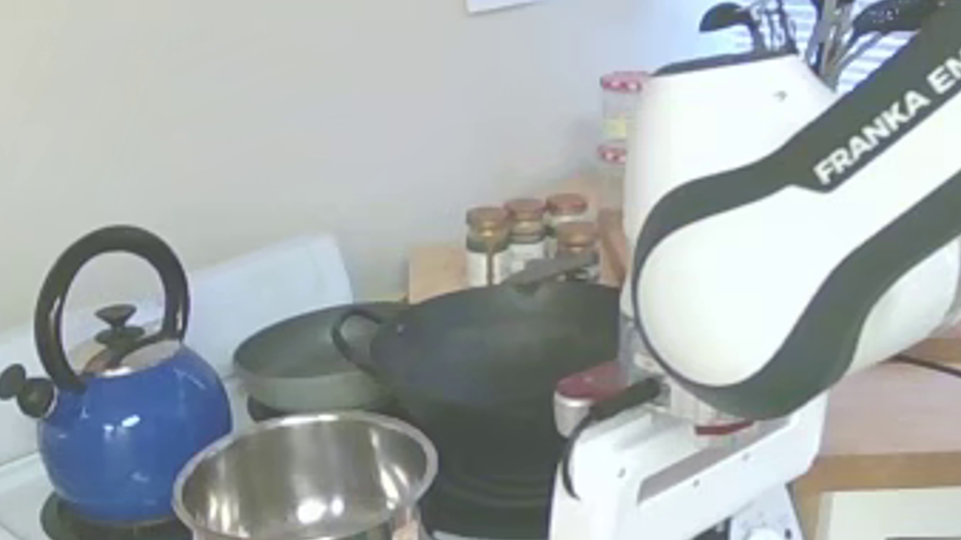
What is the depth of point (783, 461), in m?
0.641
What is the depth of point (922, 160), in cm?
37.0
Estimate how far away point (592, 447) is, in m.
0.553
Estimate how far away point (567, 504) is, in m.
0.565
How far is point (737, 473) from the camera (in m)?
0.615
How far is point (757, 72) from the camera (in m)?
0.510
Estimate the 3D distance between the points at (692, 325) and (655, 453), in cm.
14.4
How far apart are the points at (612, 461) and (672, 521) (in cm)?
6.9
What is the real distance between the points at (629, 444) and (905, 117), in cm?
22.4
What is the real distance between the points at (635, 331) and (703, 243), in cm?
15.0
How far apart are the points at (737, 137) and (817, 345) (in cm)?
14.2
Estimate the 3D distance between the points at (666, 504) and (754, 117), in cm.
20.1
